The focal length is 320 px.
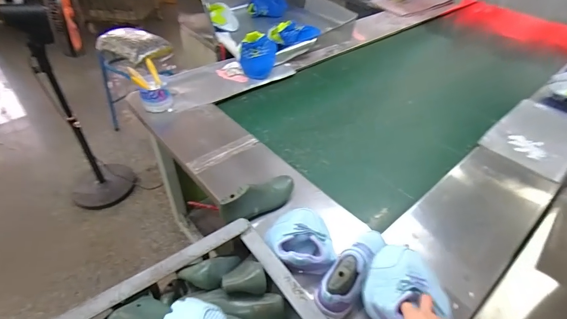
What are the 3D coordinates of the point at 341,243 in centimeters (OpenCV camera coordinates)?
(14.6, 21.1, 81.3)

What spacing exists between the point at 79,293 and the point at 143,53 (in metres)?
1.236

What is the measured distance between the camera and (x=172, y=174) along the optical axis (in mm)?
1379

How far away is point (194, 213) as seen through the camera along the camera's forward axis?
158.2cm

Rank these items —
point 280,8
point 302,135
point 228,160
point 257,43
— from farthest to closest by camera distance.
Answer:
point 280,8 → point 257,43 → point 302,135 → point 228,160

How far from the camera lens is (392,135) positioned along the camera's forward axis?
3.918 ft

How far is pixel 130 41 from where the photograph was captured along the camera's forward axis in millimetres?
1786

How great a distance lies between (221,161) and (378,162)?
1.713 ft

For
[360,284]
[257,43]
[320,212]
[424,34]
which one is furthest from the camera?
[424,34]

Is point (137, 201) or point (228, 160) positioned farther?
point (137, 201)

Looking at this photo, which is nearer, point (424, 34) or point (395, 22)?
point (395, 22)

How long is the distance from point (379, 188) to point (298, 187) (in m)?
0.265

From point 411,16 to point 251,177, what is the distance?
5.392 feet

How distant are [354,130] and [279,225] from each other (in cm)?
55.9

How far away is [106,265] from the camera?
1.526 m

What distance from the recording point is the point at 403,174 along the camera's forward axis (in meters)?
1.063

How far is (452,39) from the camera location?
2.251 m

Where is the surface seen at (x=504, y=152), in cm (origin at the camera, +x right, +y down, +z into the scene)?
(73.2, -2.2, 106.9)

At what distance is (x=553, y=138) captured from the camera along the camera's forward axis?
4.026ft

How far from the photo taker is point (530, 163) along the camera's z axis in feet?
3.359

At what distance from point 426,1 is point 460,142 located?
1.605 m

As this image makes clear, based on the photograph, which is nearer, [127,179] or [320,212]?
[320,212]

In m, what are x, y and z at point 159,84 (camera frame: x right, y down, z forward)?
(-0.439, -0.266, 1.146)
